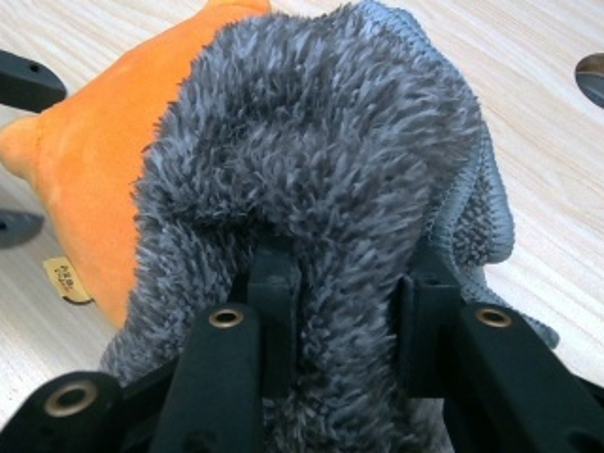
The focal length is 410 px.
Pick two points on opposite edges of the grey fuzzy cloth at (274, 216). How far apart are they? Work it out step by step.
Real size ~ 9.4 cm
Opposite edges: (136, 189), (499, 261)
Size in the image = sqrt((499 - 136)**2 + (261 - 189)**2) = 370 px
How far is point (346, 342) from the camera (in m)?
0.079
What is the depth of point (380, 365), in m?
0.081
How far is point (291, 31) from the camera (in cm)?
8.2
